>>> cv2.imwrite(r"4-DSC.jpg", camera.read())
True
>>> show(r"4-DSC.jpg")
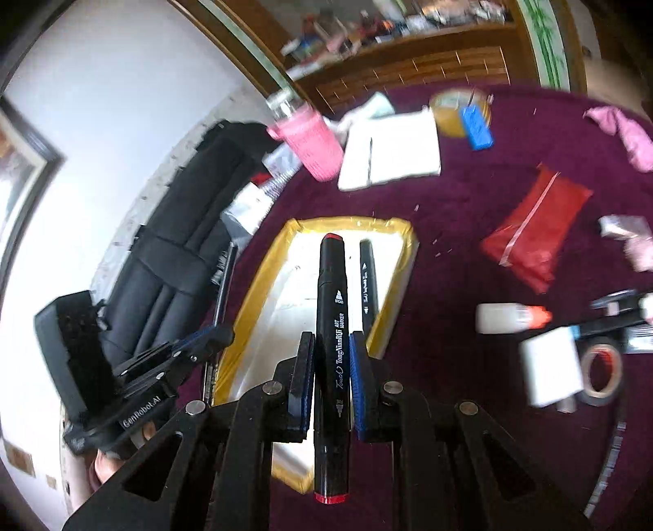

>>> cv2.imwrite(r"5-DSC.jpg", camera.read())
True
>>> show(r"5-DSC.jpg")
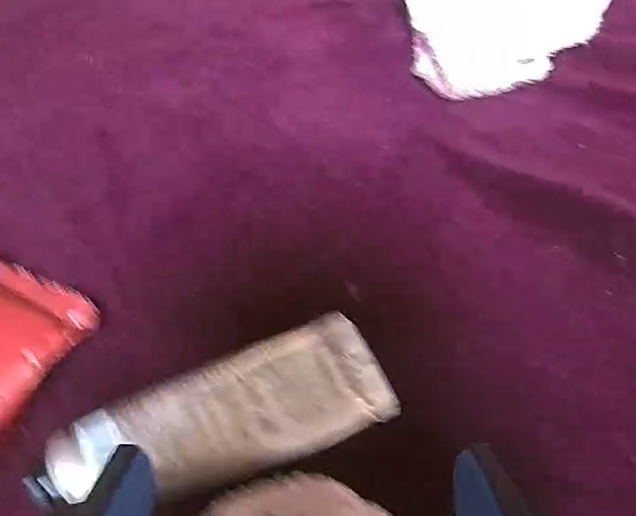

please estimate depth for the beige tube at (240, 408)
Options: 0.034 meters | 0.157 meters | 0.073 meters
0.157 meters
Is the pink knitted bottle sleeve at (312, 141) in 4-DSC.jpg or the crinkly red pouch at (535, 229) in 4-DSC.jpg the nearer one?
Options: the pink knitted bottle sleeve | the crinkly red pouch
the crinkly red pouch
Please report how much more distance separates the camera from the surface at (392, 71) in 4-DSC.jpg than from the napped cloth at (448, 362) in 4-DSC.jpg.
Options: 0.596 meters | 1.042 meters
0.596 meters
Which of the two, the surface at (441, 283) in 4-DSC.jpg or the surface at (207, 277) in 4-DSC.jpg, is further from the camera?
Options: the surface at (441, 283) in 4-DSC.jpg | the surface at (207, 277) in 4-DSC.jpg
the surface at (207, 277) in 4-DSC.jpg
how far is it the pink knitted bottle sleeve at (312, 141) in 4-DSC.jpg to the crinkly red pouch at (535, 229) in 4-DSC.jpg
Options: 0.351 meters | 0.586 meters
0.351 meters
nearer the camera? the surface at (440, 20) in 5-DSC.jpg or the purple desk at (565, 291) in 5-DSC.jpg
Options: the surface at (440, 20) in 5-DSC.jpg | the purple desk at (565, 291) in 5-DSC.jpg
the purple desk at (565, 291) in 5-DSC.jpg
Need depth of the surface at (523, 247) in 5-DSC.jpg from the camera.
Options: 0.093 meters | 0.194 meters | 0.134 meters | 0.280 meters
0.194 meters
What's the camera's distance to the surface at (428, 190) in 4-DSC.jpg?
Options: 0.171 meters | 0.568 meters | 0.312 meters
0.312 meters
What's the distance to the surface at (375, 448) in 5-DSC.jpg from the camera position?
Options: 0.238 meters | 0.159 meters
0.159 meters
